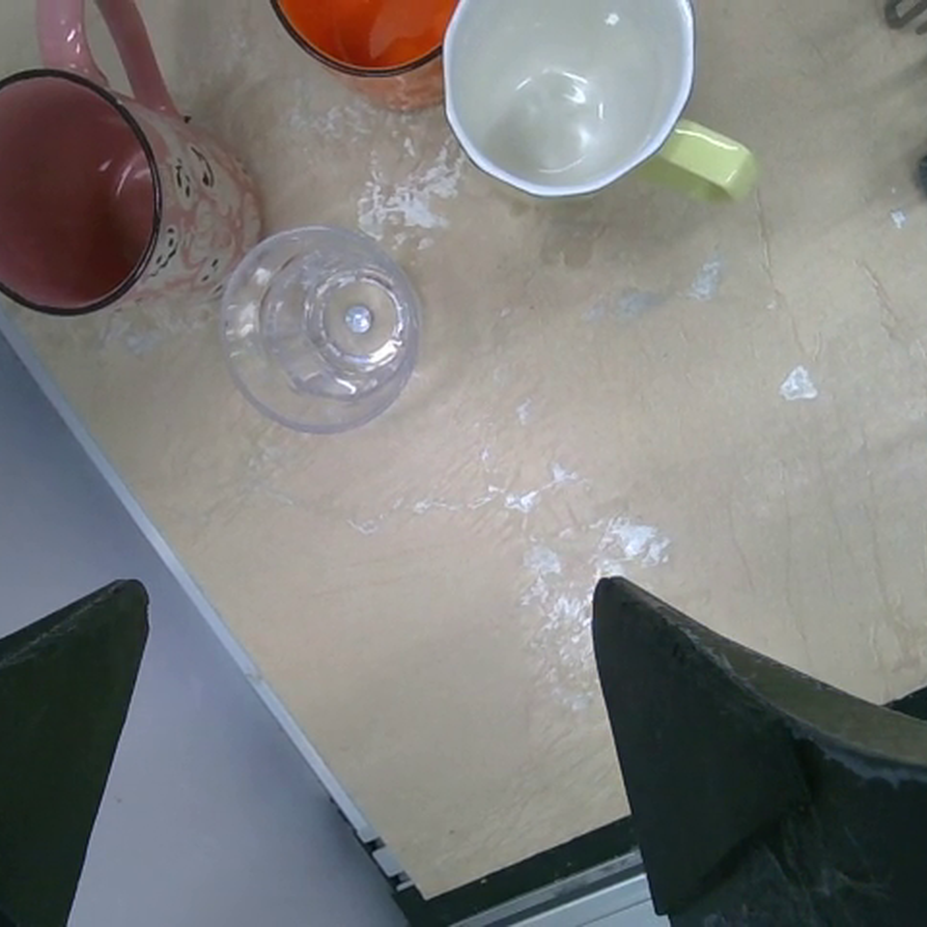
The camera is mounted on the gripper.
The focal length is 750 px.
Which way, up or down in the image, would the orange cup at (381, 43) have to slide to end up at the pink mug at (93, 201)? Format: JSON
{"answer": "down"}
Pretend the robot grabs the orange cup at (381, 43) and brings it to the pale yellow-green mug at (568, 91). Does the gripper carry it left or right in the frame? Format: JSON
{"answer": "right"}
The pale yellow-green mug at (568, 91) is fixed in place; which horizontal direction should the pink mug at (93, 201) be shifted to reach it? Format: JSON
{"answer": "right"}
